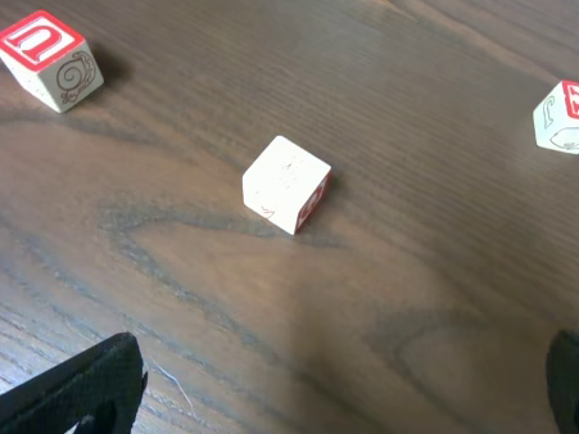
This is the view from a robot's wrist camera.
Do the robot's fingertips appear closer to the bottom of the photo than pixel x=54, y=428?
No.
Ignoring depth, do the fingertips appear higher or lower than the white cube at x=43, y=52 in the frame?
In the frame, the fingertips appear lower than the white cube at x=43, y=52.
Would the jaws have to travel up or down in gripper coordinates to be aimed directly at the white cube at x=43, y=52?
In gripper coordinates, pointing straight at the white cube at x=43, y=52 requires the gripper to move up.
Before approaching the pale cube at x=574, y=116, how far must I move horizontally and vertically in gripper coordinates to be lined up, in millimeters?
To center the pale cube at x=574, y=116 on the tool axis, the gripper moves 136 mm to the right and 23 mm up.
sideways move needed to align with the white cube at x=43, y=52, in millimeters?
Taken left-right from the claw, the white cube at x=43, y=52 is located 140 mm to the left.
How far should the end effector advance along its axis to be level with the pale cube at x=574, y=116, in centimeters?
Along the gripper's pointing direction, the pale cube at x=574, y=116 lies ahead of the fingertips by 17.0 cm.
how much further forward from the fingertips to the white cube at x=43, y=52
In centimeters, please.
The fingertips would come level with the white cube at x=43, y=52 after a forward move of 13.5 cm.
